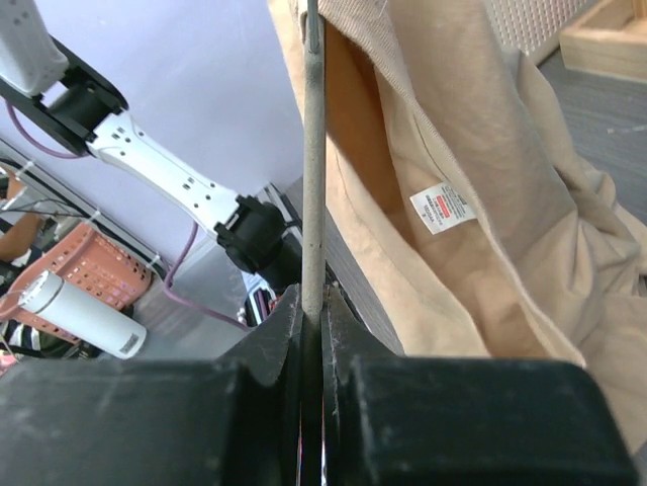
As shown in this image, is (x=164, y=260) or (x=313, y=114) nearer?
(x=313, y=114)

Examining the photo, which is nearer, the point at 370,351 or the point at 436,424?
the point at 436,424

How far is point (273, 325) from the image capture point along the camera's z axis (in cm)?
10.3

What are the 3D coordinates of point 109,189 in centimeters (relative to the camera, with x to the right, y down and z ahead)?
(-39.9, -11.0, 75.6)

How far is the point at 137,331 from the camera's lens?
0.746m

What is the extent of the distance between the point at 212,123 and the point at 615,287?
2.225 feet

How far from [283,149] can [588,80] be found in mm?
533

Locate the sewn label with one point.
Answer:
(443,207)

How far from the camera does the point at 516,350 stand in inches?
9.41

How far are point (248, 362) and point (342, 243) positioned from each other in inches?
20.89

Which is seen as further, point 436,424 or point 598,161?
point 598,161

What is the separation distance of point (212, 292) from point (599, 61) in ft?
2.220

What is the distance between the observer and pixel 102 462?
0.096 ft

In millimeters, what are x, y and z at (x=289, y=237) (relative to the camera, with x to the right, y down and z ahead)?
(-48, -17, 678)

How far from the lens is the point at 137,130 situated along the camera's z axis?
1.632ft

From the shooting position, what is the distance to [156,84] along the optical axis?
2.269 feet

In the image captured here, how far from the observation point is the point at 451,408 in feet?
0.104

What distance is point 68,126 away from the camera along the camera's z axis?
46.1 centimetres
